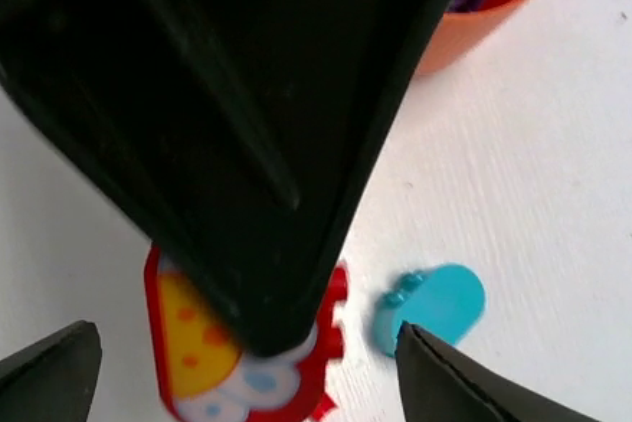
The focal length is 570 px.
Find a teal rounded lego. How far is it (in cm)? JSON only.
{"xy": [441, 300], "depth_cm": 31.2}
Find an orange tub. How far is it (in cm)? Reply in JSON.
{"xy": [461, 30], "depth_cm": 27.2}
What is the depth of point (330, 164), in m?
0.094
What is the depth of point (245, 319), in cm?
11.1
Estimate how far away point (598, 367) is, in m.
0.359
